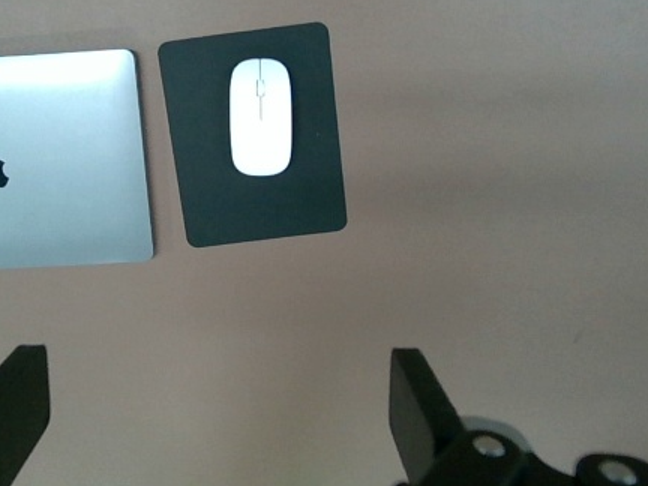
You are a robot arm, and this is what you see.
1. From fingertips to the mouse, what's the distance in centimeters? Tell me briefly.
The distance from the fingertips to the mouse is 39.3cm.
